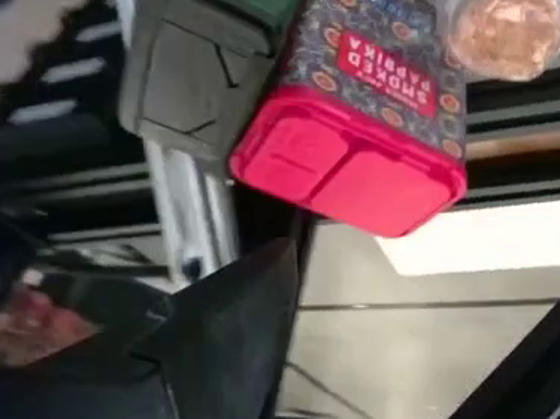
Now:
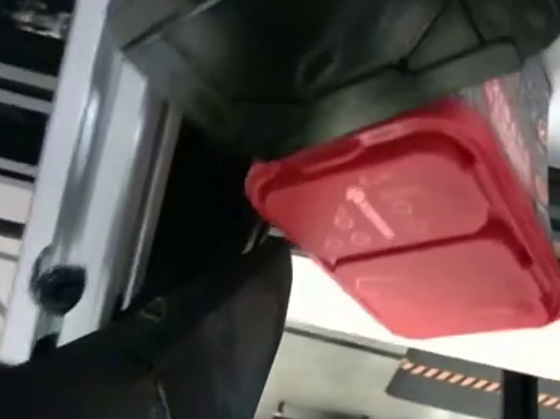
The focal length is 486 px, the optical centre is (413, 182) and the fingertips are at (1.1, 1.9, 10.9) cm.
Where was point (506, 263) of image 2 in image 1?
[383, 162]
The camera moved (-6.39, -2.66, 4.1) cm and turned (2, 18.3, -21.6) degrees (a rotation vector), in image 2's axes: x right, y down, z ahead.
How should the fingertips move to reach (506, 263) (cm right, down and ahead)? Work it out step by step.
Same point in image 1: (383, 162)
Lens distortion: small
Without the rotation = (383, 162) rotated by (-2, -18.3, 21.6) degrees = (230, 137)
Disparity in x = 230 − 506 = -276 px
Pixels from centre = 230 − 413 = -183 px
Depth = (focal length × move right − pixels from centre × move ahead) ÷ disparity = (486 × (-6.39) − (-183) × 4.1) ÷ (-276) = (-3105.54 − (-750.3)) ÷ (-276) = -2355.24 ÷ (-276) = 8.5 cm
Right of the camera = (x − centre x) × depth ÷ focal length = (506 − 413) × 8.5 ÷ 486 = 1.6 cm
Down from the camera = (y − centre y) × depth ÷ focal length = (263 − 182) × 8.5 ÷ 486 = 1.4 cm
Offset = (right, down, depth) − fingertips = (1.6, 1.4, 8.5) − (1.1, 1.9, 10.9) = (0.5, -0.5, -2.4) cm
Between the fingers? maybe
